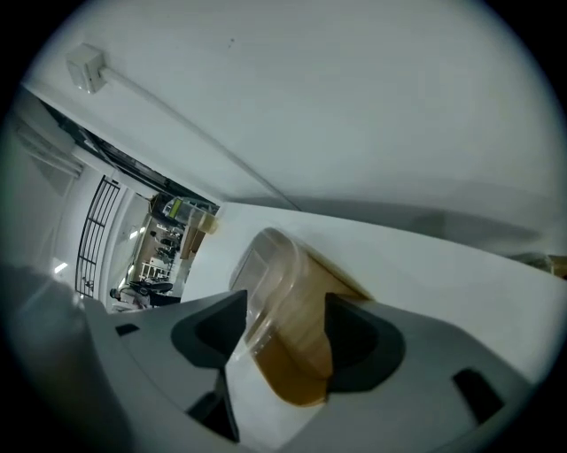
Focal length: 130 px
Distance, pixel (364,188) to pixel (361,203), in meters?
0.053 meters.

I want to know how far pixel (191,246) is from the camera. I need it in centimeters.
63.4 centimeters.

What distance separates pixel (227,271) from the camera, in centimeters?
31.2 centimeters.

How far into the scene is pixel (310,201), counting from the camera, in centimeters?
32.3 centimeters.

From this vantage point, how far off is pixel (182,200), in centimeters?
37.1 centimeters.

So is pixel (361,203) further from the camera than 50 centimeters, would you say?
No.

